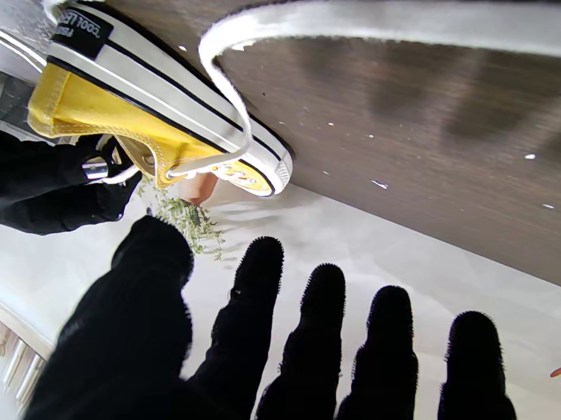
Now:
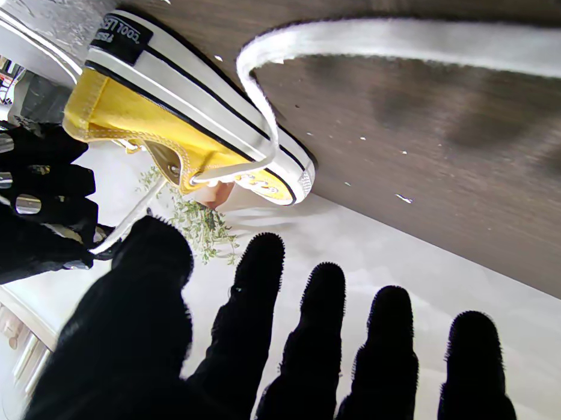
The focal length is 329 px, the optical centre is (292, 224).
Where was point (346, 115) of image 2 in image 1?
[312, 101]
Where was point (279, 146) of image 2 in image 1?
[253, 136]
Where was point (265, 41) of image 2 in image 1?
[222, 28]
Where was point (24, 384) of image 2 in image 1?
[14, 391]
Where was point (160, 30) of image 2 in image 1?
[120, 23]
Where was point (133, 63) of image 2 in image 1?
[94, 57]
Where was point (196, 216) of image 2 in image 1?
[180, 213]
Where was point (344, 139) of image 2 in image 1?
[314, 126]
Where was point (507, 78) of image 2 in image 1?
[446, 53]
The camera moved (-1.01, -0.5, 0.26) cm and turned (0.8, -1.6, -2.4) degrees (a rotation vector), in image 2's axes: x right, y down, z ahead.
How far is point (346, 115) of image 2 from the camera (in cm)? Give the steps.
In image 1: (312, 101)
Lens distortion: small
Without the rotation = (312, 101) rotated by (-0.8, 1.6, 2.4) degrees = (326, 107)
Shift in x = 326 - 346 = -20 px
Pixels from centre = 326 - 292 = 34 px
Depth = (focal length × move right - pixels from centre × move ahead) / shift = (329 × (-1.01) - 34 × 0.26) / (-20) = (-332.29 - 8.84) / (-20) = -341.13 / (-20) = 17.1 cm
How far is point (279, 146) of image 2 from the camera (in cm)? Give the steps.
In image 1: (253, 136)
Lens distortion: small
Without the rotation = (253, 136) rotated by (-0.8, 1.6, 2.4) degrees = (266, 140)
Shift in x = 266 - 279 = -13 px
Pixels from centre = 266 - 292 = -26 px
Depth = (focal length × move right - pixels from centre × move ahead) / shift = (329 × (-1.01) - (-26) × 0.26) / (-13) = (-332.29 - (-6.76)) / (-13) = -325.53 / (-13) = 25.0 cm
